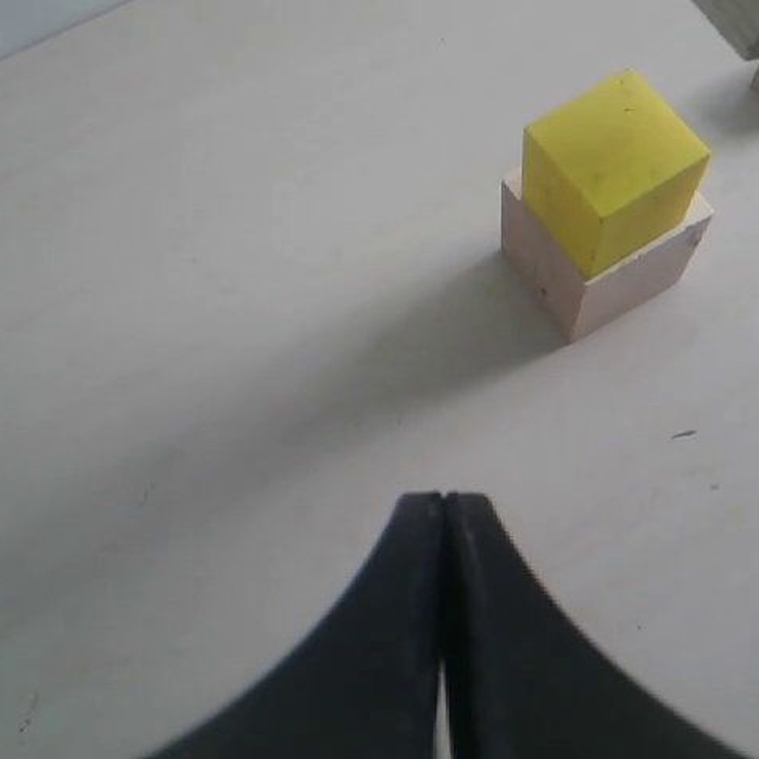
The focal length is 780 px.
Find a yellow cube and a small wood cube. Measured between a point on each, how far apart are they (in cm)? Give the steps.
Yellow cube: pixel (612, 162), depth ≈ 34.8 cm
Small wood cube: pixel (581, 304), depth ≈ 41.4 cm
Difference across the image ≈ 6.0 cm
Depth difference = 41.4 - 34.8 = 6.6 cm
Straight-line distance = sqrt(difference across the image^2 + depth difference^2) = sqrt(6.0^2 + 6.6^2) = 8.9 cm
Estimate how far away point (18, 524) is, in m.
0.440
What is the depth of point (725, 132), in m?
0.511
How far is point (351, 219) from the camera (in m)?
0.502
